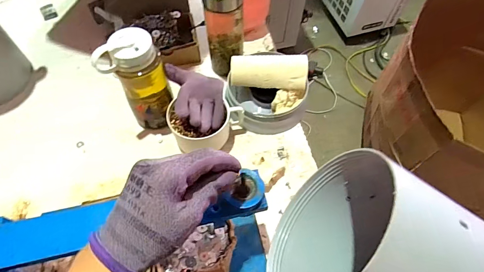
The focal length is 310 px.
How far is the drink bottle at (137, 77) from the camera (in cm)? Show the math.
Edges: (100, 45), (165, 127)
Actual size ≈ 18.2 cm
Size in the image = √((165 − 100)² + (127 − 45)²) = 105 px
Distance = focal length × actual size ÷ size in the image = 310 × 18.2 ÷ 105 = 53.7 cm
